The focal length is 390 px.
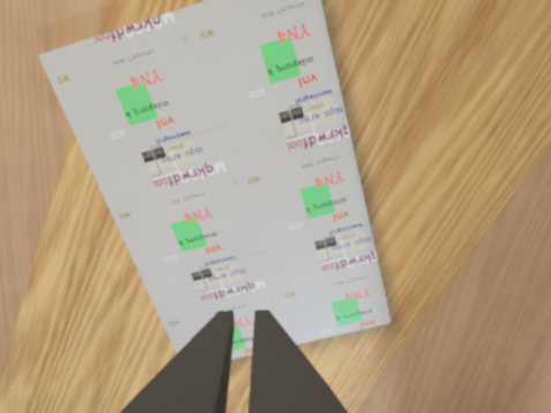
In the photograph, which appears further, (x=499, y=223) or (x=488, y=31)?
(x=499, y=223)

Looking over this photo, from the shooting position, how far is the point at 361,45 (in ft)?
0.695

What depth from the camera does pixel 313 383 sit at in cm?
9.8

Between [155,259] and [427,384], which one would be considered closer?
[155,259]

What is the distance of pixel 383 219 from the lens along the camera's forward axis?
248 millimetres

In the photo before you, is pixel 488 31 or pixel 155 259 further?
pixel 155 259

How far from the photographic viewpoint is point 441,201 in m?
0.243

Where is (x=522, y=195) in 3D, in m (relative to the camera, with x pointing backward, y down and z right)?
(-0.242, -0.007, 0.154)

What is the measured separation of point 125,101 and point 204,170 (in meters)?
0.056

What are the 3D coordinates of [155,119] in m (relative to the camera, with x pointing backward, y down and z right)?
(-0.216, -0.048, -0.066)

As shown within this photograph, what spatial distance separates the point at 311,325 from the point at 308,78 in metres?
0.159

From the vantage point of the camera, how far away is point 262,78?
0.208 metres

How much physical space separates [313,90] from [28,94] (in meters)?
0.161

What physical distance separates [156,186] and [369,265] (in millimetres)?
139

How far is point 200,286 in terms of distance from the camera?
0.253 meters

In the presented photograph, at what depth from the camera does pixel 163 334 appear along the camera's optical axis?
0.916 ft

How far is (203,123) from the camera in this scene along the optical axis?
0.710 feet
